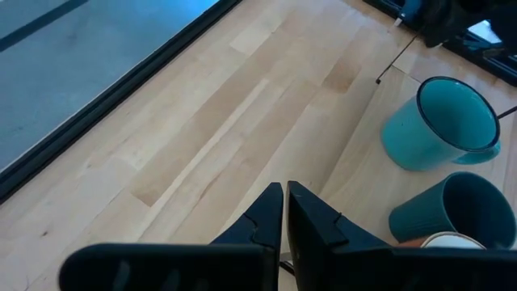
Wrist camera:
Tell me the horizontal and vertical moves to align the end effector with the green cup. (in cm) 22.4 cm right, then 11.1 cm down.
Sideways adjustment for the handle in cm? 28.3 cm right.
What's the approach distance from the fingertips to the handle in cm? Roughly 23.5 cm.
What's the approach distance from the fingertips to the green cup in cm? Roughly 16.4 cm.
